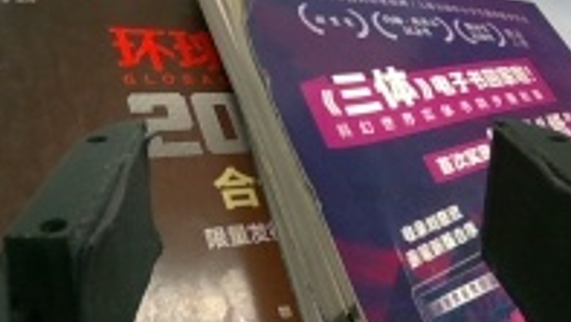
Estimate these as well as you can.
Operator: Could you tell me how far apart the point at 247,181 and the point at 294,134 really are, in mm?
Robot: Approximately 22 millimeters.
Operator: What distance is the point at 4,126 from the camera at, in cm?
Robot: Approximately 16.1 centimeters.
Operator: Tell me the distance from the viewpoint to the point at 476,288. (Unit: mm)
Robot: Approximately 177 millimeters.
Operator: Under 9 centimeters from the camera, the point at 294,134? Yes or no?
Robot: No.
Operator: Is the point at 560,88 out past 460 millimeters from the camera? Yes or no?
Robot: No.
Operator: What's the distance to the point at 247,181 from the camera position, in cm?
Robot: Approximately 18.5 centimeters.
